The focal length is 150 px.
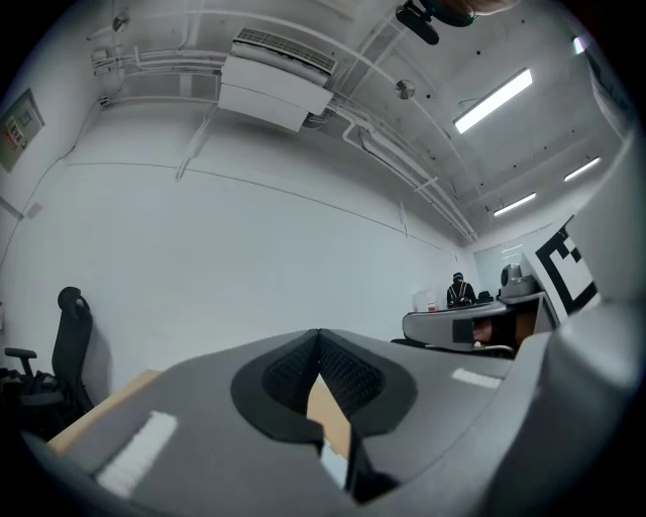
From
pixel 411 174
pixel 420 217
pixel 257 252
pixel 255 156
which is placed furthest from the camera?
pixel 420 217

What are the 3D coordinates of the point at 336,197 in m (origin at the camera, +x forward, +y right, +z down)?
(1.483, 0.155, -0.598)

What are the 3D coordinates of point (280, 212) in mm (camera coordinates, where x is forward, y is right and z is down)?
(1115, -314, -333)

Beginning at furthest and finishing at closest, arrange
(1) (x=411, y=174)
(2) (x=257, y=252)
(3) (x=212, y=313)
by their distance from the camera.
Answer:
(1) (x=411, y=174), (2) (x=257, y=252), (3) (x=212, y=313)

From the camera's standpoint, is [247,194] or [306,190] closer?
[247,194]

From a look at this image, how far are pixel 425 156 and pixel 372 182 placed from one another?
169.9 centimetres

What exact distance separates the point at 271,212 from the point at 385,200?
5.297ft

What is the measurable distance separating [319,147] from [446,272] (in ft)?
10.530

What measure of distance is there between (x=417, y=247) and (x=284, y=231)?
79.16 inches

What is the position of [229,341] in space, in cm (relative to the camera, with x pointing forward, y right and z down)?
(72.6, -52.4, 49.1)

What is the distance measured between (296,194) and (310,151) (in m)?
0.701

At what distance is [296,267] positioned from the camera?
3.495ft

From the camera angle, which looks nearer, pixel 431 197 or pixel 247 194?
pixel 247 194

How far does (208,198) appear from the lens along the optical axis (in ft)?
2.823

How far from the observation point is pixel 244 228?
37.33 inches

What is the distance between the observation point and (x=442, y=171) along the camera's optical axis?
2.638m

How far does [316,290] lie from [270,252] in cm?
42.5

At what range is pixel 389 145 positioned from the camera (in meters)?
1.335

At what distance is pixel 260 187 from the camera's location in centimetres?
108.4

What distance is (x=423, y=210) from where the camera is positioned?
267.3cm

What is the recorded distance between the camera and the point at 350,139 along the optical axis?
135.3 cm

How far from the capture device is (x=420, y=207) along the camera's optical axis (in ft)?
8.615

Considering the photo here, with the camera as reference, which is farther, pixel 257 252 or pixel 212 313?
pixel 257 252
